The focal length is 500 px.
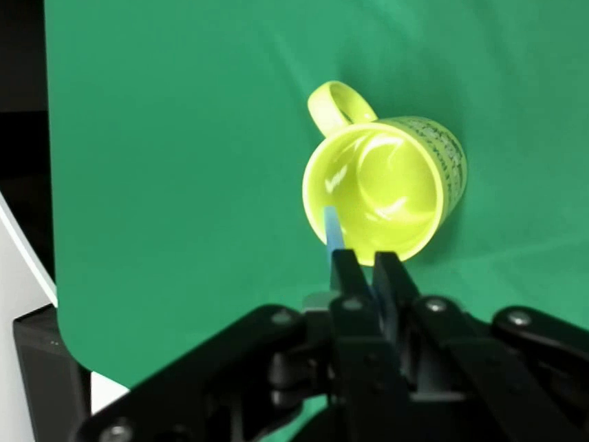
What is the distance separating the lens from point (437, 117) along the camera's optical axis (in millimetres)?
361

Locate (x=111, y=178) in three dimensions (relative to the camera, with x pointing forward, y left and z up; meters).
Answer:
(0.517, 0.190, 0.044)

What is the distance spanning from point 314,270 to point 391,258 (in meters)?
0.273

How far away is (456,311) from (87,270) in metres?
0.523

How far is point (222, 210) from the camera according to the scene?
462 mm

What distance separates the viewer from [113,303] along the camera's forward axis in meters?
0.560

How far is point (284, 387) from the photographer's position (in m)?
0.121

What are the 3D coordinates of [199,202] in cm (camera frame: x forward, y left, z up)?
(47.2, 8.9, 1.8)

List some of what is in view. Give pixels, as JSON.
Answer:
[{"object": "scissors", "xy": [333, 230]}]

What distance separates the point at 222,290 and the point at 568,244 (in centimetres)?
29.3

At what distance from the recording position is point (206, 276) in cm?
48.9

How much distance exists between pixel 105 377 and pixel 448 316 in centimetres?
56.8

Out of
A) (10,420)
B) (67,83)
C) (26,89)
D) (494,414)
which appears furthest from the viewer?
(10,420)

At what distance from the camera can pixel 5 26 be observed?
3.394 ft

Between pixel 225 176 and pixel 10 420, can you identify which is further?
pixel 10 420

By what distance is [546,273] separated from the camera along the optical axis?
35.0 centimetres

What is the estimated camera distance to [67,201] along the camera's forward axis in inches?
21.90

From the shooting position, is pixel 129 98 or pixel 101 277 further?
pixel 101 277
